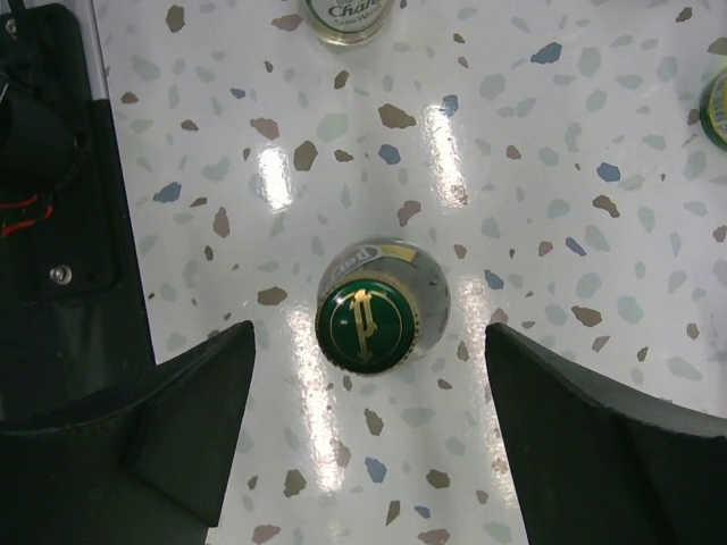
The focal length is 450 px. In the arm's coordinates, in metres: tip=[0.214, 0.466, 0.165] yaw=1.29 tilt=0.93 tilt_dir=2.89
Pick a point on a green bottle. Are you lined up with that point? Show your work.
Green bottle: pixel (384, 300)
Going straight down, the gripper lands at: (368, 333)
Gap right in the image ≈ 0.006 m
Gap up in the image ≈ 0.011 m
Image right, in the arm's axes = (cos(yaw), sin(yaw)) = (cos(1.29), sin(1.29)) = (0.277, 0.961)
Image up, in the arm's axes = (-sin(yaw), cos(yaw)) = (-0.961, 0.277)
Move = gap right × image right + gap up × image up = 0.006 × (0.277, 0.961) + 0.011 × (-0.961, 0.277) = (-0.009, 0.009) m
Target = tip + move = (0.214, 0.466) + (-0.009, 0.009) = (0.205, 0.475) m
Length of the move = √((-0.009)² + 0.009²) = 0.013 m
Lined up (within 0.02 m)? 0.013 < 0.02, so yes
